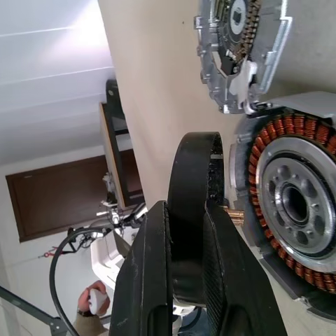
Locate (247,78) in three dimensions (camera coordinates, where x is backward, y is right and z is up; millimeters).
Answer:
(-124, 35, 39)

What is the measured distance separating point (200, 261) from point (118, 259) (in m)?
0.14

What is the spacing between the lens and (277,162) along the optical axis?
0.417ft

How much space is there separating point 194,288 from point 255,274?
0.107ft

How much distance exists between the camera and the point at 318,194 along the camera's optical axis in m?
0.11

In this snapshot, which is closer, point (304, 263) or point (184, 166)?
point (184, 166)

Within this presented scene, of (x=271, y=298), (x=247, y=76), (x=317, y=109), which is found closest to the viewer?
(x=271, y=298)

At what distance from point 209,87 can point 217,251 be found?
12.2cm

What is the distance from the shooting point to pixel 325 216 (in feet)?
0.35

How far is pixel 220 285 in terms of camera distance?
6.6cm

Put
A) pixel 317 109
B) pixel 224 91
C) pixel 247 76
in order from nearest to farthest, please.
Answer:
pixel 317 109
pixel 247 76
pixel 224 91

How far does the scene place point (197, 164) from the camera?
101 mm

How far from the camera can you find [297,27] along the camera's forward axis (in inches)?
5.12

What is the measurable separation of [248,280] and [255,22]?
107mm

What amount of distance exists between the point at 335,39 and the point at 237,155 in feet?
0.22

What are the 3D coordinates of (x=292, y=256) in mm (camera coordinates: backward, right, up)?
(-133, 58, -42)

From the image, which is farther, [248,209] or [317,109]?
[248,209]

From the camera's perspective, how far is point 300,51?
13.1cm

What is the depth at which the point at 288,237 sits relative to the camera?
132 mm

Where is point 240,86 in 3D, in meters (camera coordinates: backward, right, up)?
(-0.130, 0.034, 0.038)

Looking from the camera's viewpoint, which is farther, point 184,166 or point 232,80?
point 232,80

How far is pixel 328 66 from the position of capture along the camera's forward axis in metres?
0.12

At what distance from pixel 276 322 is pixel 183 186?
4.9 centimetres
